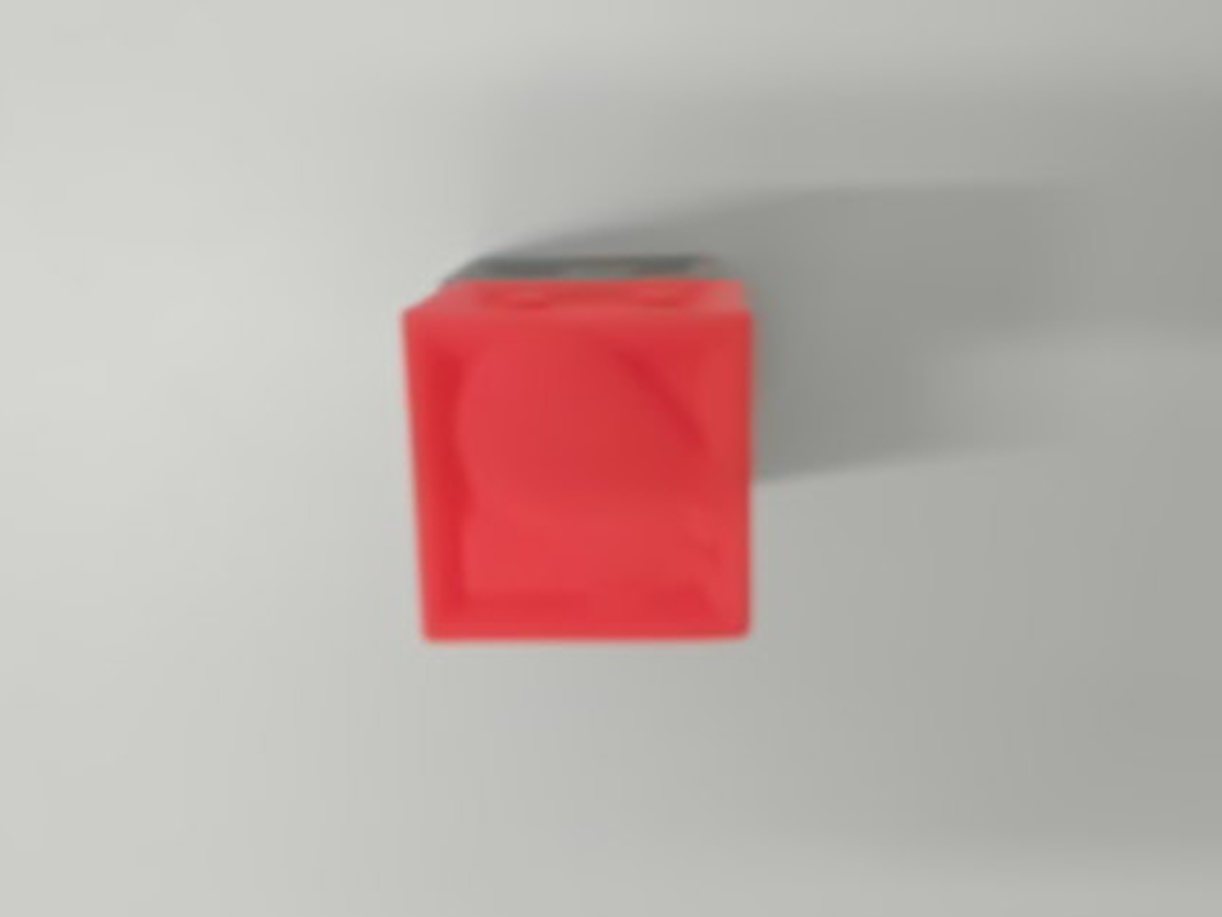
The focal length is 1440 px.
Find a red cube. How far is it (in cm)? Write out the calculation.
Position in the image: (581, 387)
Endpoints: (415, 448), (749, 448)
Size in the image = 749 - 415 = 334 px
Actual size ~ 5.3 cm
Depth = focal length * actual size / size in the image = 1440 * 5.3 / 334 = 22.9 cm
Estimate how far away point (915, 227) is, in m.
0.320
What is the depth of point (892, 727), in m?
0.357
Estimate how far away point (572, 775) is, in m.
0.360
